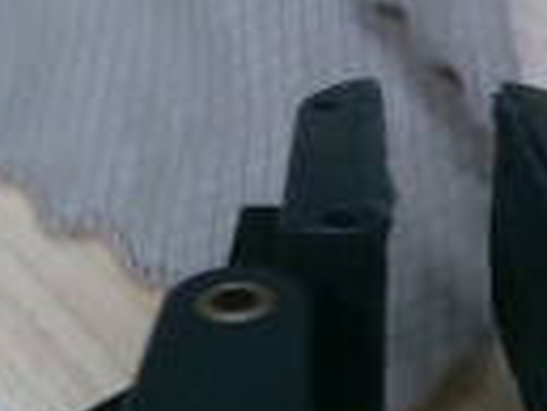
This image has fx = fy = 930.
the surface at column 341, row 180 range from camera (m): 0.082
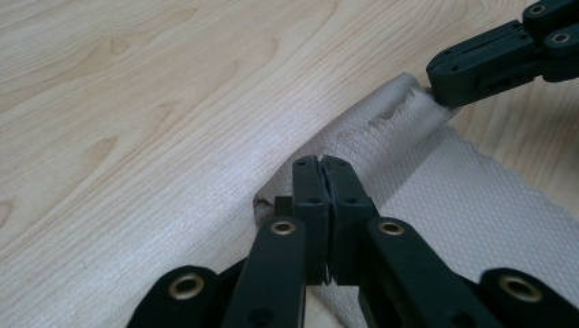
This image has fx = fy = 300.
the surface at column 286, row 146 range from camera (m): 0.160
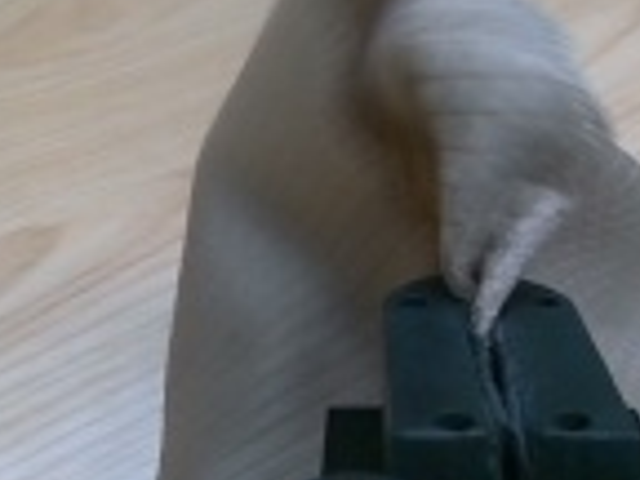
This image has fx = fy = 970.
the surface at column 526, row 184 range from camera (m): 0.120
